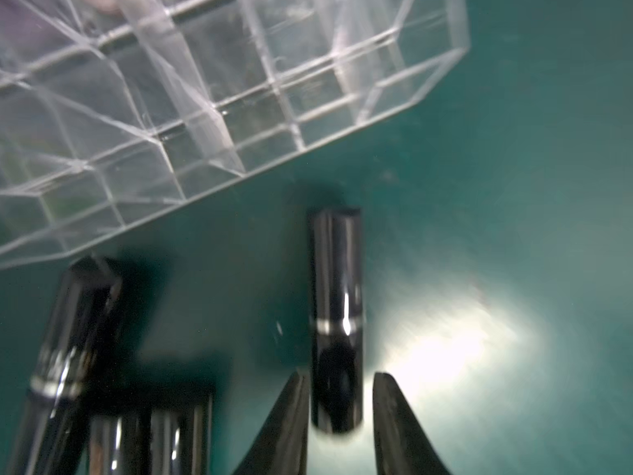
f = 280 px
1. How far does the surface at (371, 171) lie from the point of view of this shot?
Approximately 0.104 m
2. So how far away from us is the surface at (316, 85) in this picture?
Approximately 0.101 m
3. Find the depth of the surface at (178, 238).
Approximately 0.108 m
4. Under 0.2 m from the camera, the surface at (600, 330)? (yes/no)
Yes
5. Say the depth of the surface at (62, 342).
Approximately 0.096 m
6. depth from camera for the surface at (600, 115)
Approximately 0.099 m
